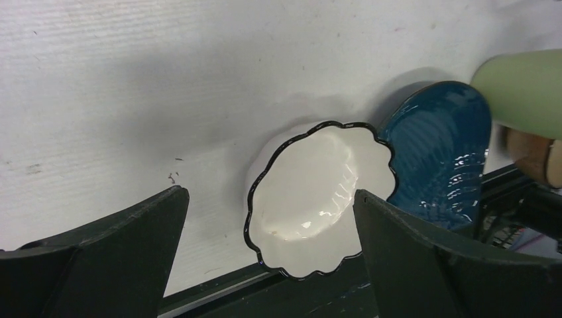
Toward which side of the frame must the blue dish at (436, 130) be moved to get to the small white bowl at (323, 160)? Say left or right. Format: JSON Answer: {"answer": "left"}
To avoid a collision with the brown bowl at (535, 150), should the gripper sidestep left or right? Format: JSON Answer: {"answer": "left"}
